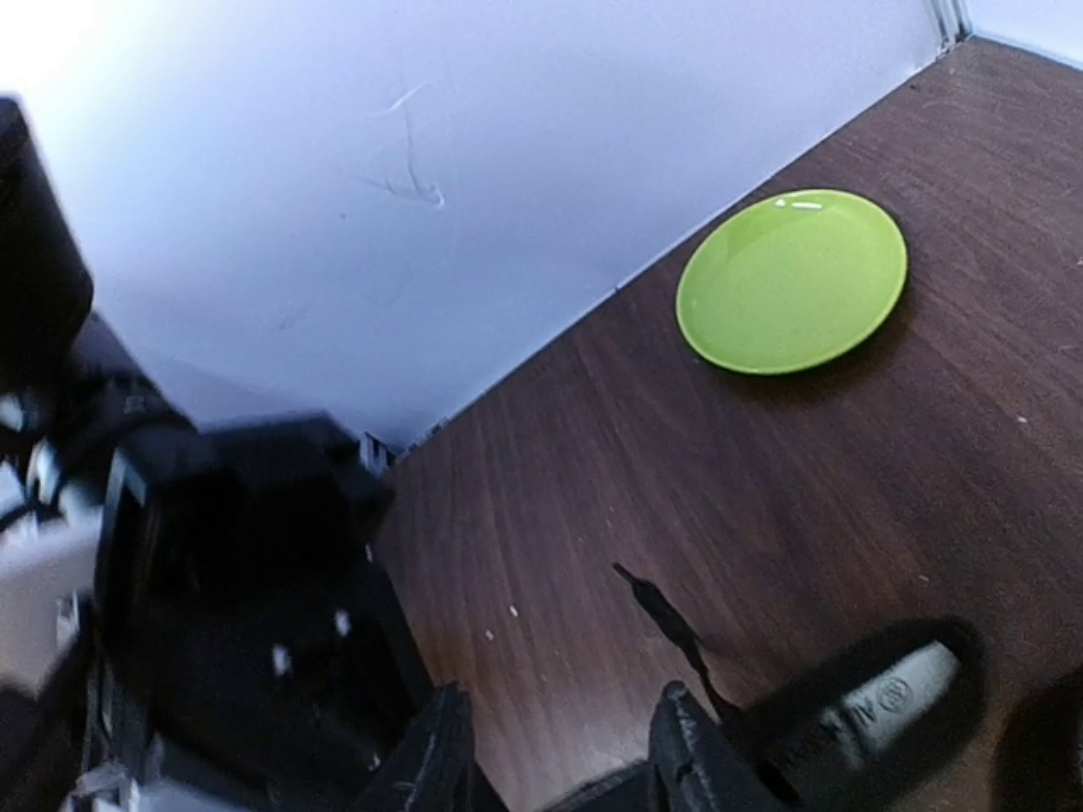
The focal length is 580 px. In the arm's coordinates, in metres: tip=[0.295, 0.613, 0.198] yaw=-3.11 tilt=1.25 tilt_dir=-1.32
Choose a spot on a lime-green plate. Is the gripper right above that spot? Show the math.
Lime-green plate: at (796, 279)
Going straight down, the gripper lands at: (773, 763)
Offset right in the picture ≈ 0.080 m
Offset up in the picture ≈ 0.260 m
Picture right, in the arm's axes = (cos(yaw), sin(yaw)) = (cos(-3.11), sin(-3.11)) = (-1.000, -0.032)
Picture up, in the arm's axes = (-sin(yaw), cos(yaw)) = (0.032, -1.000)
Move = offset right * picture right + offset up * picture up = 0.080 * (-1.000, -0.032) + 0.260 * (0.032, -1.000) = (-0.072, -0.263) m
New position = tip + move = (0.295, 0.613) + (-0.072, -0.263) = (0.223, 0.350) m
Distance to move = sqrt((-0.072)^2 + (-0.263)^2) = 0.273 m
Lined up (within 0.02 m)? 0.273 >= 0.02, so no
